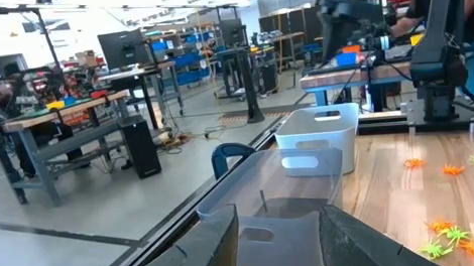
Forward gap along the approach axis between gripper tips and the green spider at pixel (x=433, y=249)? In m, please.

approximately 0.202 metres

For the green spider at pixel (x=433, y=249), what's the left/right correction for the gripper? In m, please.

0.184 metres right

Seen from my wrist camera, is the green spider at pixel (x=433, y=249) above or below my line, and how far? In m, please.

0.149 metres down

